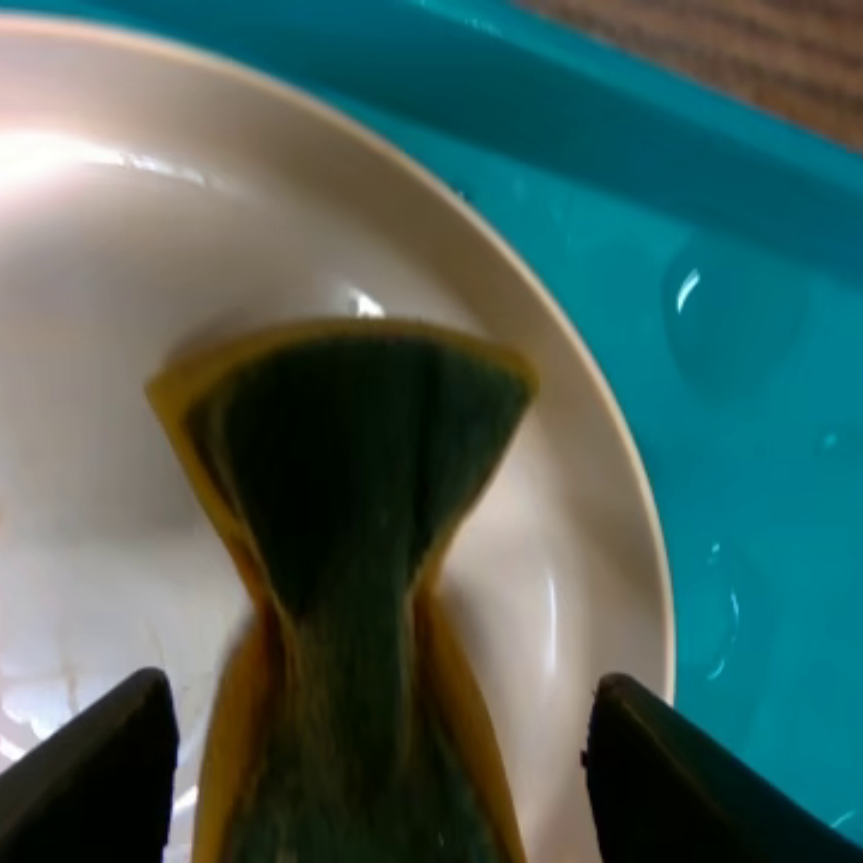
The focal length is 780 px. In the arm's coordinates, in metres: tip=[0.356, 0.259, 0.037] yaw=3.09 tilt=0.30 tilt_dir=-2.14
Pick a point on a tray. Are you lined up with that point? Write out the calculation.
Tray: at (861, 346)
Spot straight below the gripper: (344, 595)
Error right in the image ≈ 0.093 m
Error up in the image ≈ 0.043 m
Image right, in the arm's axes = (cos(yaw), sin(yaw)) = (cos(3.09), sin(3.09)) = (-0.999, 0.052)
Image up, in the arm's axes = (-sin(yaw), cos(yaw)) = (-0.052, -0.999)
Move = error right * image right + error up * image up = 0.093 * (-0.999, 0.052) + 0.043 * (-0.052, -0.999) = (-0.095, -0.038) m
Goal = tip + move = (0.356, 0.259) + (-0.095, -0.038) = (0.261, 0.221) m
Length of the move = sqrt((-0.095)^2 + (-0.038)^2) = 0.102 m
Lined up (within 0.02 m)? 0.102 >= 0.02, so no
